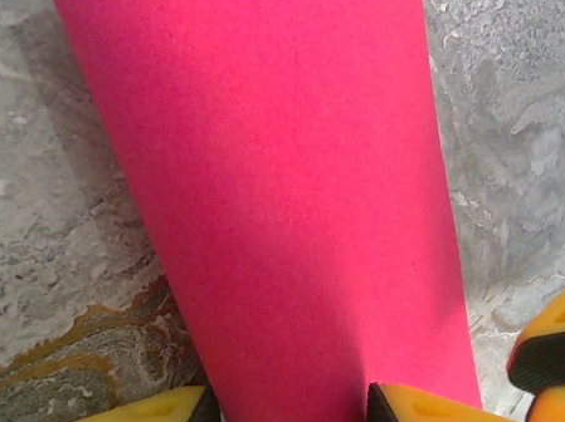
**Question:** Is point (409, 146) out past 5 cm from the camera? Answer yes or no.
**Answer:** Yes

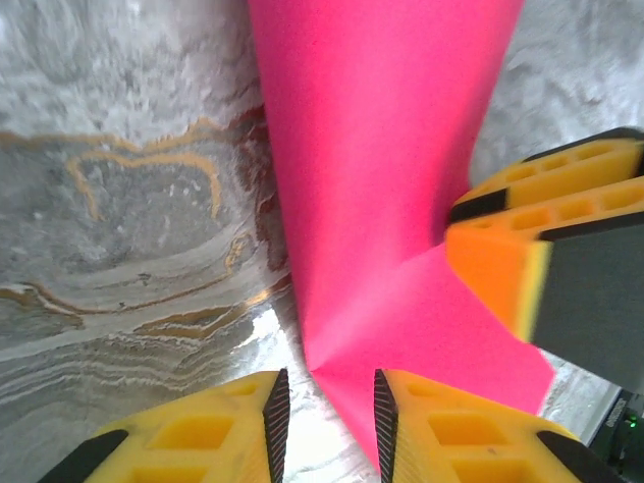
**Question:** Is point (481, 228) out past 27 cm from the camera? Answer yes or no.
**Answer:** No

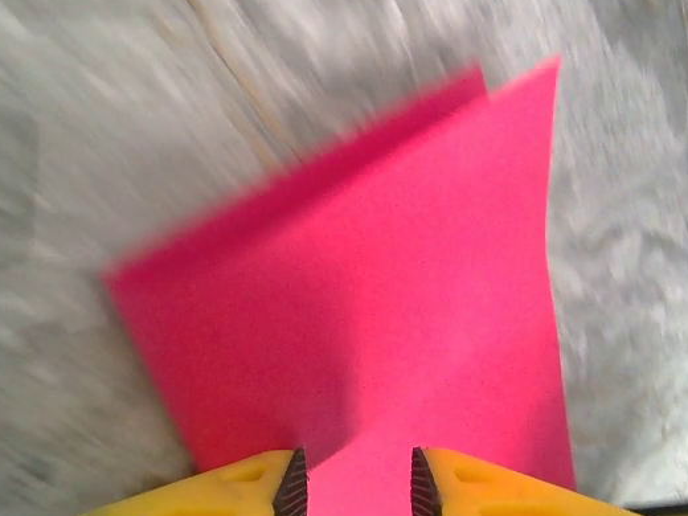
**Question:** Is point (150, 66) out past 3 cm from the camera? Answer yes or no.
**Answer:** Yes

